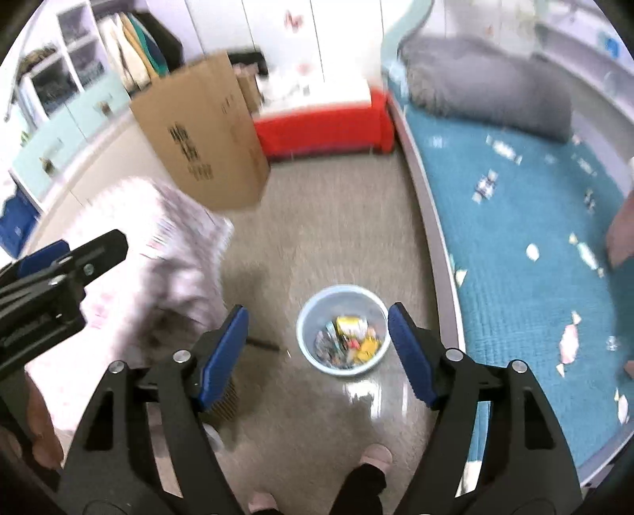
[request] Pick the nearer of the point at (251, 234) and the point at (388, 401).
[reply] point at (388, 401)
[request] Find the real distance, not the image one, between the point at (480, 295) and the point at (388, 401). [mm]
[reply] 501
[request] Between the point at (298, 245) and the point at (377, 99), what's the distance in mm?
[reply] 926
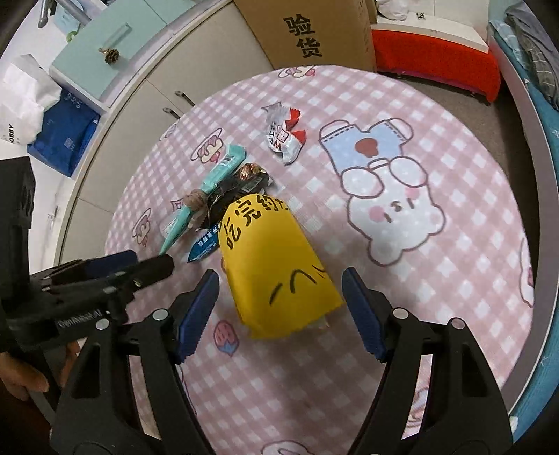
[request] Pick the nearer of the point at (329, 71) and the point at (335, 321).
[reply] point at (335, 321)
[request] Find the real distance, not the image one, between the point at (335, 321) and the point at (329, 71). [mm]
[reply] 263
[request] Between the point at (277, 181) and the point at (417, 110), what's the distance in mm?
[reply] 154
